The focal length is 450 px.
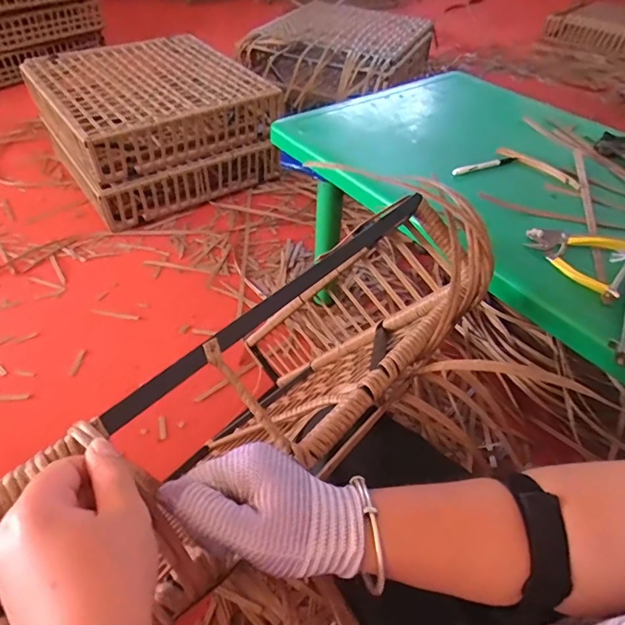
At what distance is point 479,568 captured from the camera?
0.271 meters

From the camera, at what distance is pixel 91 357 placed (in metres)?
1.125

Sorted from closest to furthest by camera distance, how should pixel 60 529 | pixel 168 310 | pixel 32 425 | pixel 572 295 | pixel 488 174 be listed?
pixel 60 529 → pixel 572 295 → pixel 488 174 → pixel 32 425 → pixel 168 310

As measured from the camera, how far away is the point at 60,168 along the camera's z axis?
1736 millimetres

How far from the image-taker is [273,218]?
1.509 meters

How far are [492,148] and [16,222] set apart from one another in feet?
4.874

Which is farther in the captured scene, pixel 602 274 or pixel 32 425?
pixel 32 425

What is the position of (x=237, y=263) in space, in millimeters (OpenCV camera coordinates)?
(-224, -147, 1357)

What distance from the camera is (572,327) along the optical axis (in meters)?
0.552

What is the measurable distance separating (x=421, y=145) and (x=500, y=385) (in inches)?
21.89

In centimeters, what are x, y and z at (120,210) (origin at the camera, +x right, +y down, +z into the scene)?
(-60.1, -31.9, 141.9)

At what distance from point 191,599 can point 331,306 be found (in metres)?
1.004

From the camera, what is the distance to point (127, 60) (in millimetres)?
1636

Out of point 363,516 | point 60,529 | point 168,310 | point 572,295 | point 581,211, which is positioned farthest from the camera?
point 168,310

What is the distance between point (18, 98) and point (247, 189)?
1.389 m

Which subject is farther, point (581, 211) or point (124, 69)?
point (124, 69)

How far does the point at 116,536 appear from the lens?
8.59 inches

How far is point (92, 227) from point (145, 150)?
329 millimetres

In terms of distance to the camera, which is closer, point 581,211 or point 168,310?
point 581,211

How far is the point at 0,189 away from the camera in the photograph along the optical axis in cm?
162.4

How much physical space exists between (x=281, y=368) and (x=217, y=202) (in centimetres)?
81.7

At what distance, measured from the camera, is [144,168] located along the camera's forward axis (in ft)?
4.575

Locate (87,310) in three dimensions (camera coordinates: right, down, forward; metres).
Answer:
(-0.611, -0.004, 1.230)
